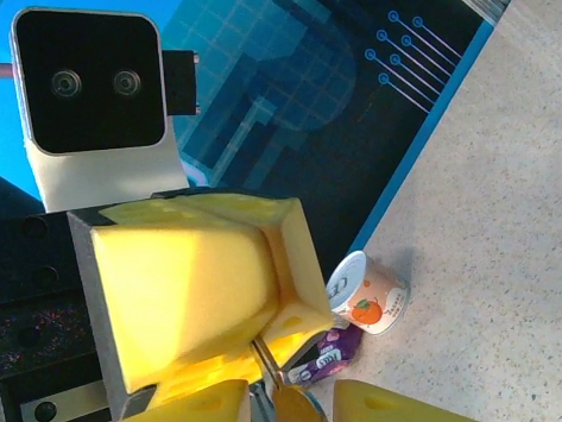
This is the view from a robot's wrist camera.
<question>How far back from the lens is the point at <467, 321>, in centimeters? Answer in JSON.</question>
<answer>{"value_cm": 39.7}</answer>
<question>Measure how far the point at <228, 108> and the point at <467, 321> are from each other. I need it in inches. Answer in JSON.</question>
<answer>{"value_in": 18.2}</answer>
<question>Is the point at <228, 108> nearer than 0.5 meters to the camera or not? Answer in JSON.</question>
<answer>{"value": false}</answer>
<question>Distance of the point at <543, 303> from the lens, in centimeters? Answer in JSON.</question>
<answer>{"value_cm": 33.7}</answer>
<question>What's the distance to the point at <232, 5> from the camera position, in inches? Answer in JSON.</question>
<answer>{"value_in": 27.5}</answer>
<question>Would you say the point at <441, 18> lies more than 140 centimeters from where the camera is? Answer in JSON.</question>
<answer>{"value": false}</answer>
